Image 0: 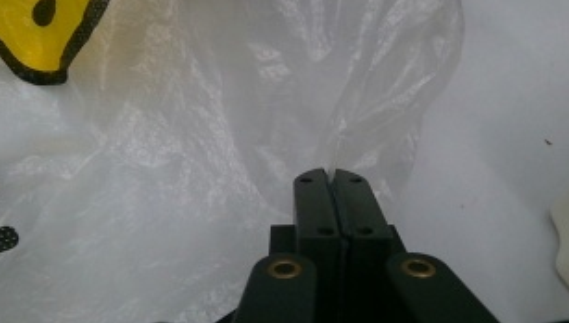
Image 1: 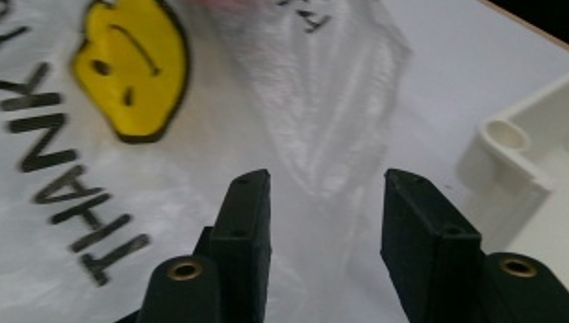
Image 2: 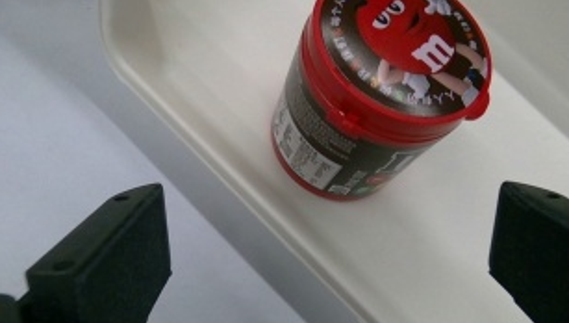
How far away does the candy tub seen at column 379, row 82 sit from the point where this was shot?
12.3 centimeters
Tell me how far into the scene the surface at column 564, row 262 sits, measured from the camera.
7.3 centimeters
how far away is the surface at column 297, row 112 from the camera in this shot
15.0 centimeters
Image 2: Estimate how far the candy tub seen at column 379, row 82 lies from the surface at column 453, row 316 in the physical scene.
11.9 centimeters
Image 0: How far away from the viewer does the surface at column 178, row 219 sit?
11.6 centimeters
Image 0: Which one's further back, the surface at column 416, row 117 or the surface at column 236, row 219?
the surface at column 416, row 117
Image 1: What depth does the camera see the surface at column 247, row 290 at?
7.5 centimeters
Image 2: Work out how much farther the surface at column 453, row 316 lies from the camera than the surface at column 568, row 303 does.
10.6 centimeters
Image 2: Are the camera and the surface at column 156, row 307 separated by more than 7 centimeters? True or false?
true
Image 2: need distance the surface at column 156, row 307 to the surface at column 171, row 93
9.5 centimeters
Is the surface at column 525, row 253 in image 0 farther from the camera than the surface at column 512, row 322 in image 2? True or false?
false
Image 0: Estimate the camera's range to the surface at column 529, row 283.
12.8 centimeters
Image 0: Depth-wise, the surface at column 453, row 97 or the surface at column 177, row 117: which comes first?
the surface at column 177, row 117
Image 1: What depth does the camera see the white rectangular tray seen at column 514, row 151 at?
14.3 centimeters
